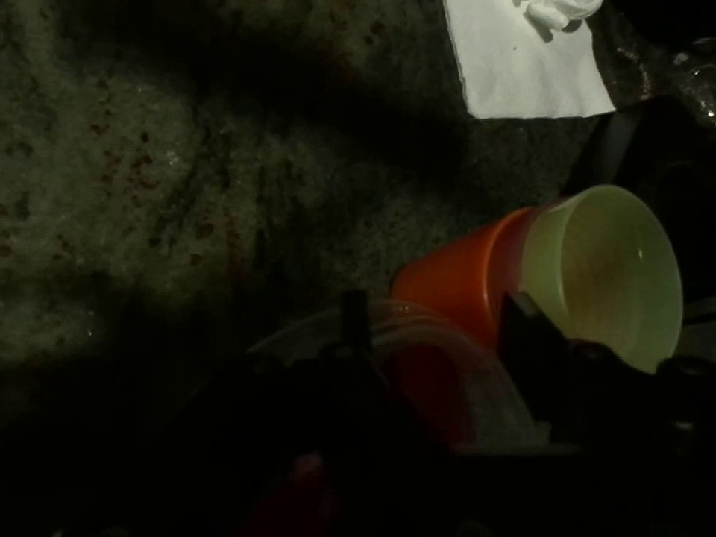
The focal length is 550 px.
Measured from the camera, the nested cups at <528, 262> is 0.206 metres away.
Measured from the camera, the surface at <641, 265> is 0.235 metres away.
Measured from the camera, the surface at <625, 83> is 0.453 metres away.
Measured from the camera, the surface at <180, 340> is 0.237 metres away.
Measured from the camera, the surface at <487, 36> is 0.371 metres away.
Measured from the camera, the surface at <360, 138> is 0.305 metres away.
